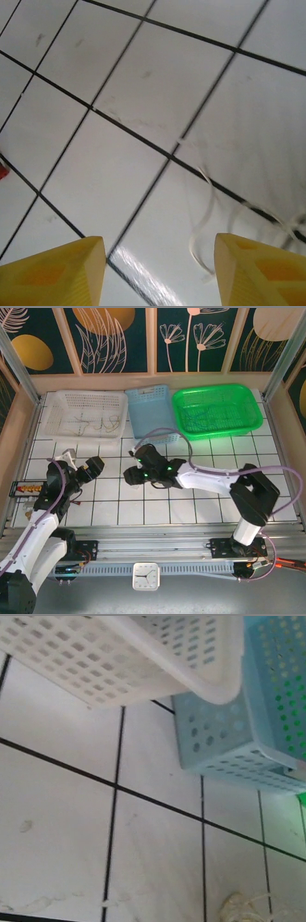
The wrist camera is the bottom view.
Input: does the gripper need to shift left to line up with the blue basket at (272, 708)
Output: No
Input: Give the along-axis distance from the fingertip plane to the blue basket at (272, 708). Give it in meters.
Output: I'd say 0.411 m.
